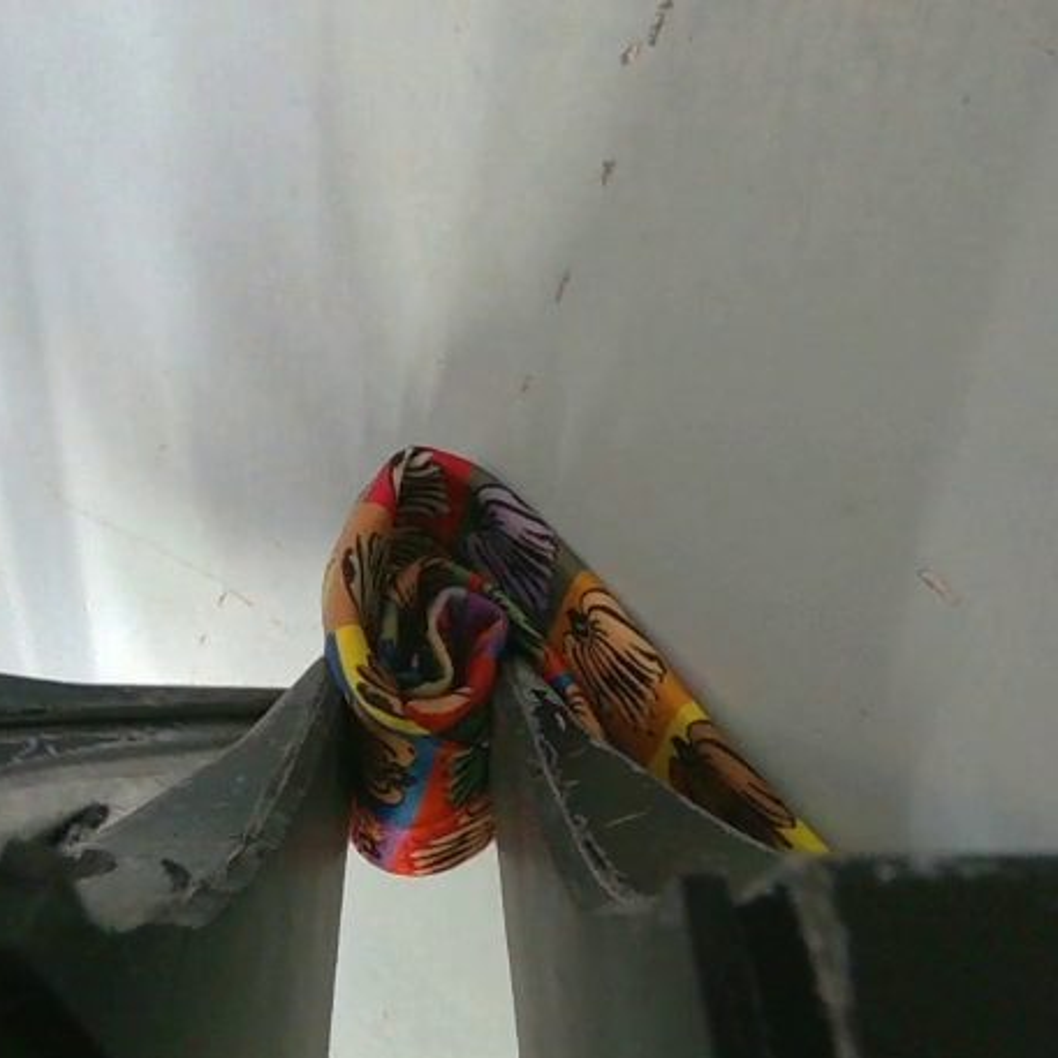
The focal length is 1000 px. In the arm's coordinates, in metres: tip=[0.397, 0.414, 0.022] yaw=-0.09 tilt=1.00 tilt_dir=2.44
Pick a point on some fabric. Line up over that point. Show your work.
Fabric: pixel (459, 584)
Spot straight below the gripper: (485, 650)
Offset right in the image ≈ 0.007 m (measured in the arm's xy plane; from this camera angle, the point appears left of the landing spot)
Offset up in the image ≈ 0.017 m
Image right, in the arm's axes = (cos(yaw), sin(yaw)) = (cos(-0.09), sin(-0.09)) = (0.996, -0.090)
Image up, in the arm's axes = (-sin(yaw), cos(yaw)) = (0.090, 0.996)
Move = offset right · image right + offset up · image up = 0.007 · (0.996, -0.090) + 0.017 · (0.090, 0.996) = (0.009, 0.016) m
Target = tip + move = (0.397, 0.414) + (0.009, 0.016) = (0.406, 0.430) m
Distance to move = √(0.009² + 0.016²) = 0.018 m
Lined up before moving (within 0.02 m)? 0.018 < 0.02, so yes
